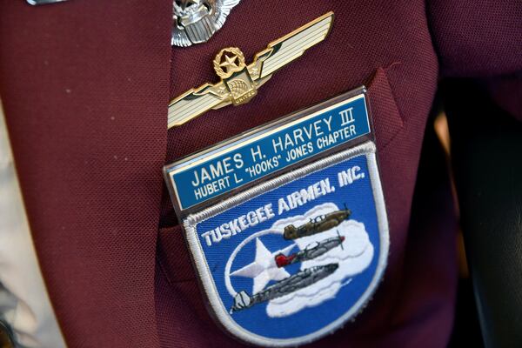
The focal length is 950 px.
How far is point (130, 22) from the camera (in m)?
0.32
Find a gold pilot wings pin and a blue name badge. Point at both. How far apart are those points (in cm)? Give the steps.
Gold pilot wings pin: pixel (246, 75), depth ≈ 33.9 cm
Blue name badge: pixel (291, 227), depth ≈ 36.4 cm
Difference in the image plane ≈ 5.8 cm
Depth difference = 36.4 − 33.9 = 2.5 cm
Distance = √(difference in the image plane² + depth difference²) = √(5.8² + 2.5²) = 6.3 cm
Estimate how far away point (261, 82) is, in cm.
34.4
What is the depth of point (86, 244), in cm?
33.0
